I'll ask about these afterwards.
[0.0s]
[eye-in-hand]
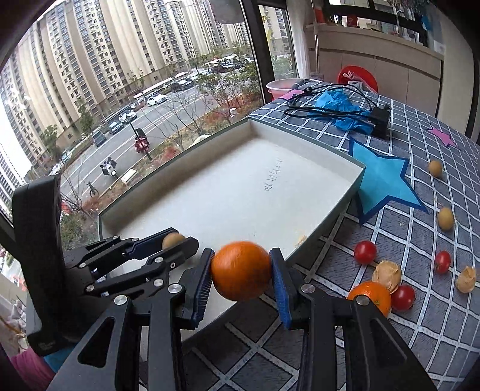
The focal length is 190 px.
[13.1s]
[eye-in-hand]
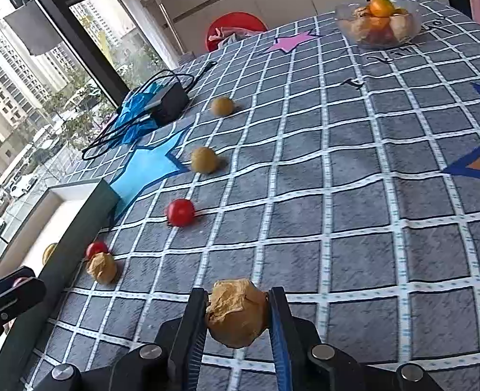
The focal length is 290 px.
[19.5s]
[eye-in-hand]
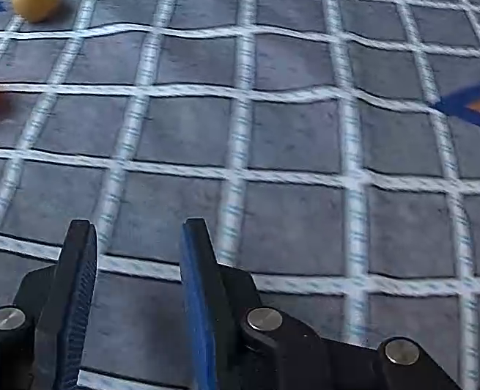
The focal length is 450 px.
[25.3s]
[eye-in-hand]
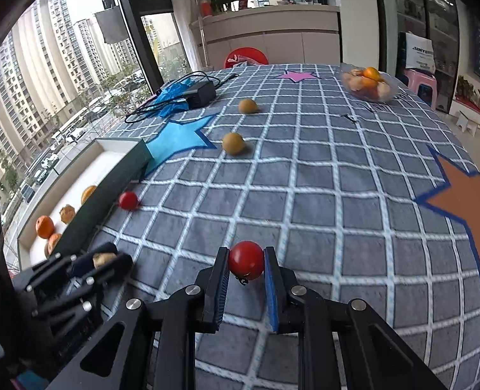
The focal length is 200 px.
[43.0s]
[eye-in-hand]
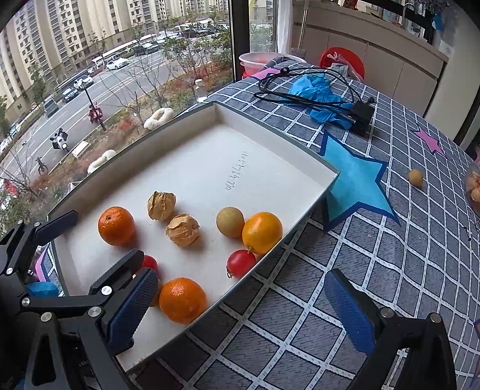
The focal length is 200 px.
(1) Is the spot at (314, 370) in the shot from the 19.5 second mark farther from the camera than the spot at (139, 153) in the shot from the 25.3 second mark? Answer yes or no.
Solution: no
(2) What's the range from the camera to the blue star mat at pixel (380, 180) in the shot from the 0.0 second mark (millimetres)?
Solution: 192 millimetres
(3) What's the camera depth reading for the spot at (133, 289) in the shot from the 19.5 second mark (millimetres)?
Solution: 139 millimetres
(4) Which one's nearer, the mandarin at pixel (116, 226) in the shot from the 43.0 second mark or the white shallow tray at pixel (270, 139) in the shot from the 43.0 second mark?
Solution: the mandarin
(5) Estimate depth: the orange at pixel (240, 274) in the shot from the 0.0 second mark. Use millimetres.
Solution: 94 millimetres
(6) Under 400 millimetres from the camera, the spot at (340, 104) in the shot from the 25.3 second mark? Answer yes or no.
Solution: yes
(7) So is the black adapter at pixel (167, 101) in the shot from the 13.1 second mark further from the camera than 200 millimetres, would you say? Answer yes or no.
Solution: yes
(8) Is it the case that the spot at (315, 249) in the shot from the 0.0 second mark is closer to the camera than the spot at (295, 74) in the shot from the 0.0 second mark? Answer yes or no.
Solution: yes
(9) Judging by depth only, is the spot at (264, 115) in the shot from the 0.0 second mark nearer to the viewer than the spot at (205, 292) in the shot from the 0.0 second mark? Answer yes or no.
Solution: no
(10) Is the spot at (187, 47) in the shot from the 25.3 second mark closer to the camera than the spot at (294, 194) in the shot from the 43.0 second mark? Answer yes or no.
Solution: no
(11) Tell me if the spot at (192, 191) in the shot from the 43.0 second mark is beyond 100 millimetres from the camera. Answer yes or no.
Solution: yes
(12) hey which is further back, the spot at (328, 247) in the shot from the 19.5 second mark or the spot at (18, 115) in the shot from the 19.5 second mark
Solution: the spot at (18, 115) in the shot from the 19.5 second mark
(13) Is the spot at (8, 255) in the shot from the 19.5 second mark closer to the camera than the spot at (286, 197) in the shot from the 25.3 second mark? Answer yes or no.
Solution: yes
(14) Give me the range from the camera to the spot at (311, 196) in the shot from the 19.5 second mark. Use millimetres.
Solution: 157 millimetres
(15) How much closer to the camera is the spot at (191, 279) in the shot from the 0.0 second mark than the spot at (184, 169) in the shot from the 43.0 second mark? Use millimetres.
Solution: 151 millimetres
